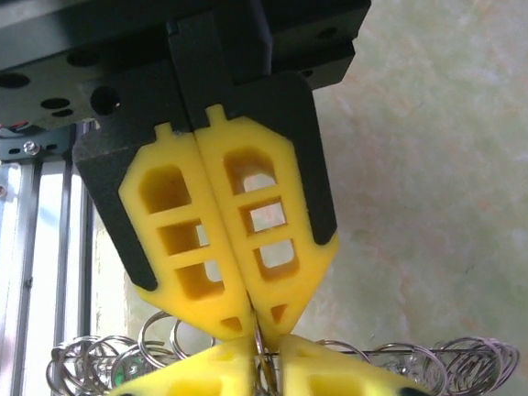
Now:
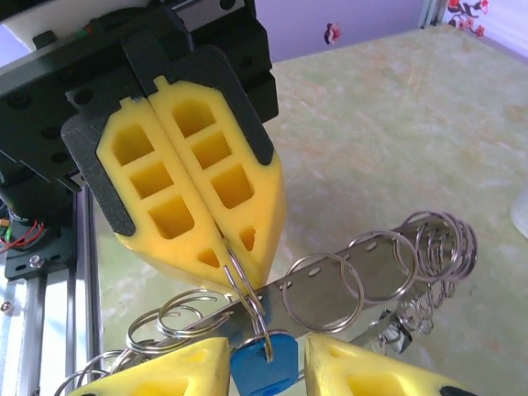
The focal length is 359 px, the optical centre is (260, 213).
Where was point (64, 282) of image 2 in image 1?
[60, 175]
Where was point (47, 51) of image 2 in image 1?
moved
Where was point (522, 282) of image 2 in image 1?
[520, 271]
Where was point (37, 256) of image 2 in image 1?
[31, 142]
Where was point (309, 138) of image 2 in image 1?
hidden
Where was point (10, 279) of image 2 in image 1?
[3, 161]
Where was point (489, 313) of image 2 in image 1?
[478, 295]
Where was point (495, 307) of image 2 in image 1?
[485, 290]
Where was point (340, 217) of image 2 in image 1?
[358, 162]
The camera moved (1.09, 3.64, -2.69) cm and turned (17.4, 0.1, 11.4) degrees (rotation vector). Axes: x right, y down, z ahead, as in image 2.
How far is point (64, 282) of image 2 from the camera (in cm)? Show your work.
In image 1: (60, 175)
Lens distortion: small
With the camera's turn undone = (60, 175) rotated by (-17.4, -0.1, -11.4) degrees = (60, 327)
Shift in y = 327 - 282 = 45 px
Pixels from centre = 327 - 213 = 114 px
Depth = (focal length * move down - pixels from centre * move ahead) / shift = (359 * 3.64 - 114 * (-2.69)) / 45 = (1306.76 - (-306.66)) / 45 = 1613.42 / 45 = 35.9 cm
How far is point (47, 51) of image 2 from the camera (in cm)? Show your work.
In image 1: it moved, so can't triangulate
Depth: about 10.9 cm
